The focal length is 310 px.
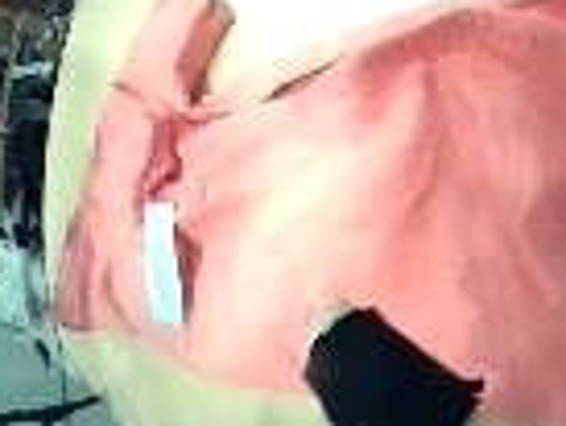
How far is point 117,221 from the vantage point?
0.293 metres

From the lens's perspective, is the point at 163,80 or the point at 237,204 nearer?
the point at 237,204

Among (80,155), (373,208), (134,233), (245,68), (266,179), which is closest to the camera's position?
(373,208)

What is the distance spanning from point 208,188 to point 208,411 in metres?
0.248

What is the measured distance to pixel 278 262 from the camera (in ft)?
0.582

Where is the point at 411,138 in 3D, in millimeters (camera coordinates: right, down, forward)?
(56, -32, 127)

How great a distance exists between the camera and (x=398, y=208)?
0.453 ft

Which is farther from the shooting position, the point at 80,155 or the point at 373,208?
the point at 80,155

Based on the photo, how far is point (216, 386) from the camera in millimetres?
291

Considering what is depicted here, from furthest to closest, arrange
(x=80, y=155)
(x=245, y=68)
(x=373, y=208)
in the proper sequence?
(x=80, y=155), (x=245, y=68), (x=373, y=208)

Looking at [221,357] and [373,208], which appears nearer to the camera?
[373,208]

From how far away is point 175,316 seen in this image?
0.785 ft

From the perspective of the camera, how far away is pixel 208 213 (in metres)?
0.215

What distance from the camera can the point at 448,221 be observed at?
0.443 feet

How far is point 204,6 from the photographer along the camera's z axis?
0.691 feet

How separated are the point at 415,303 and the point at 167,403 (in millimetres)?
365

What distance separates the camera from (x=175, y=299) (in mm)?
237

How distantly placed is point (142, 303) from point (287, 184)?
190 mm

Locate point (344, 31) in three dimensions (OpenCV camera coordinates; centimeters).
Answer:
(3.5, -11.2, 17.0)

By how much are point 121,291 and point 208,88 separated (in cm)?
20.5

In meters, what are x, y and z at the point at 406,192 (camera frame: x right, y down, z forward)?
(0.056, -0.008, 0.135)

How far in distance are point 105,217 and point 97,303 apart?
103mm

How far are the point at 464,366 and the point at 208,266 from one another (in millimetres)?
173
